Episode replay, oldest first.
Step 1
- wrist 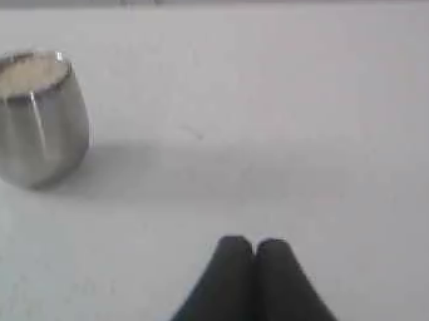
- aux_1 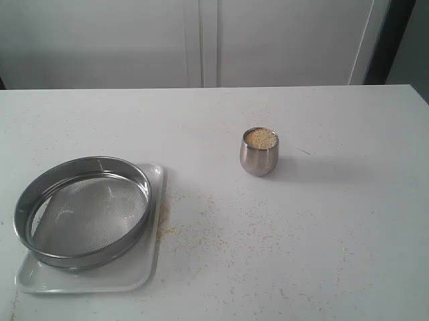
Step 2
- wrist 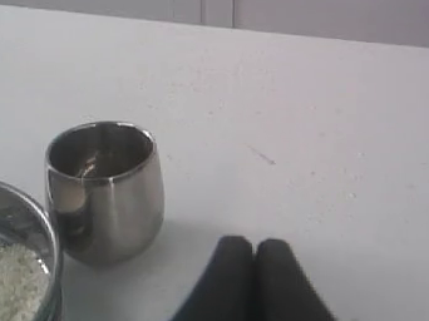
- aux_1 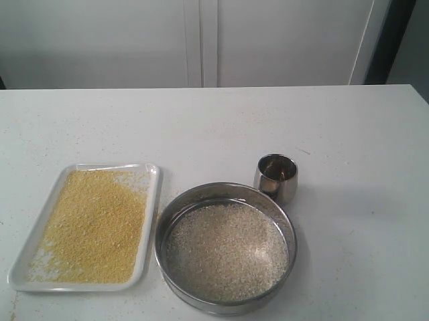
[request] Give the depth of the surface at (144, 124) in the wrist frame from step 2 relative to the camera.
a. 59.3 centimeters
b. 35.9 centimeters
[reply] a
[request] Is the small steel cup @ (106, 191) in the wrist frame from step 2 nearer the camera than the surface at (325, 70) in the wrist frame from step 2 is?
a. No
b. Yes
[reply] b
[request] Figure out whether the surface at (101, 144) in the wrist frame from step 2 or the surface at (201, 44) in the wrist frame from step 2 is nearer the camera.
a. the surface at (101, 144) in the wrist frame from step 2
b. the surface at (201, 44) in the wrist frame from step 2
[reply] a
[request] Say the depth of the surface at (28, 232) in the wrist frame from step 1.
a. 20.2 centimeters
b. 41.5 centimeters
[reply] b
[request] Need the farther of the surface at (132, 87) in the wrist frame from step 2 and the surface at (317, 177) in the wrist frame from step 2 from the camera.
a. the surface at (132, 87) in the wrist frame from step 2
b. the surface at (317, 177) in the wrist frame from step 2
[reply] a
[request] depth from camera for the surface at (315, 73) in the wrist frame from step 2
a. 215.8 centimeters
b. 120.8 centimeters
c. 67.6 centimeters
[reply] c
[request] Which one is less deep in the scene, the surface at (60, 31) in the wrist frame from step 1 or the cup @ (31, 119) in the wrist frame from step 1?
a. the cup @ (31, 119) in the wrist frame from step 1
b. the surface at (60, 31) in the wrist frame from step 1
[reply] a
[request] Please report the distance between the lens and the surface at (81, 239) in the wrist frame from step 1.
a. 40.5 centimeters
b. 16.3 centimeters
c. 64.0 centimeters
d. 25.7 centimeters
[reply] a
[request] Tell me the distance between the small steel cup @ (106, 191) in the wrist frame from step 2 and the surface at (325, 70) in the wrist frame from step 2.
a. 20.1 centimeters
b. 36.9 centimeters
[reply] b
